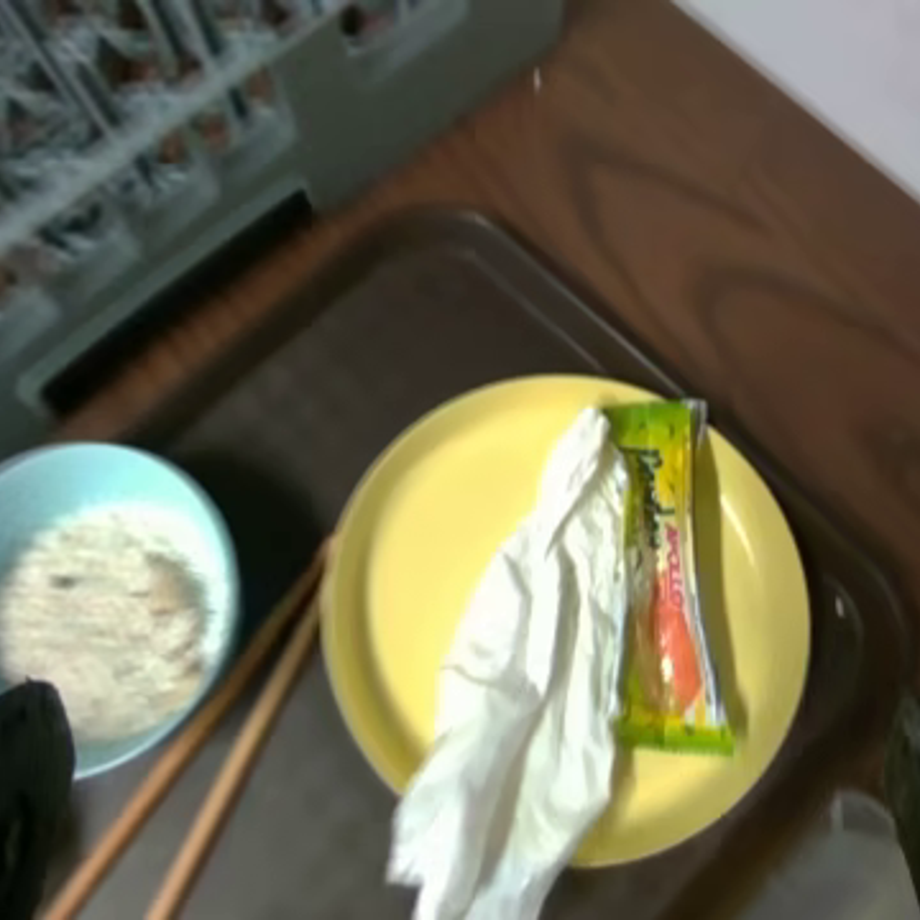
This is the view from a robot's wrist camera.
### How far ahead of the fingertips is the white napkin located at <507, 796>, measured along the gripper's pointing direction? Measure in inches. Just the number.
5.6

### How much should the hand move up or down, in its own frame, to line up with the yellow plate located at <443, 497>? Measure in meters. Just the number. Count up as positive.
-0.088

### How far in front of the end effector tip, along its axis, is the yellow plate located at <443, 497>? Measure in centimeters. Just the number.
23.6

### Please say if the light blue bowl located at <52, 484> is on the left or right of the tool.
left

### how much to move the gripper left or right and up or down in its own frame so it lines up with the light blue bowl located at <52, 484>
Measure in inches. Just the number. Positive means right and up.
[-6.5, -2.9]

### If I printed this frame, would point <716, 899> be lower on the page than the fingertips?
yes

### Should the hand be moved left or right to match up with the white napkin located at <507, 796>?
right

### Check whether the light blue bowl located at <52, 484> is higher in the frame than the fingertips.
yes

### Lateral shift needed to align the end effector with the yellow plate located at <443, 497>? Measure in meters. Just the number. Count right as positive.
-0.012

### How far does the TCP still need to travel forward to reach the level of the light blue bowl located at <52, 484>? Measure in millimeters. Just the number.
217

